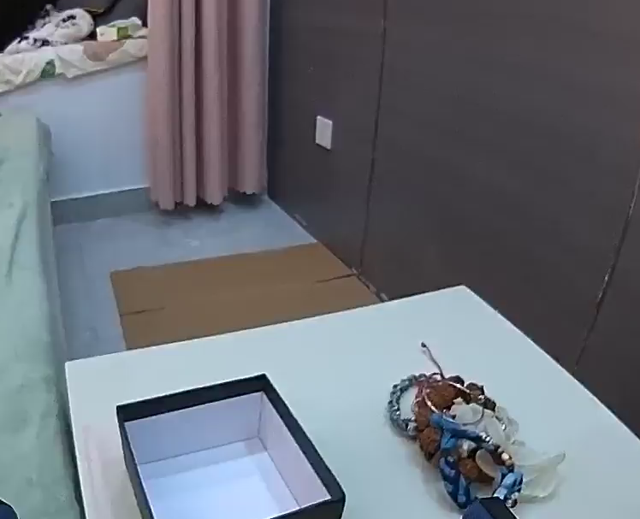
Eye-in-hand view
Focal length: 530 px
Of the surface at 194,97 and the surface at 80,277, the more remote from the camera is the surface at 194,97.
The surface at 615,484 is at a depth of 1.1 ft.
The camera sees the surface at 450,81 at a depth of 3.5 ft.
The 3D distance between the surface at 280,301 and the surface at 450,81 comes to 2.3 ft.
Of the surface at 441,305 and the surface at 280,301, the shallower in depth is the surface at 441,305.
Along the camera's viewing axis, the surface at 130,126 is 5.7 ft out.
The distance separating the surface at 80,277 and the surface at 615,484 is roughly 4.8 ft.
Measured in 3D, the distance from the surface at 194,97 to the surface at 130,126 is 0.9 ft.
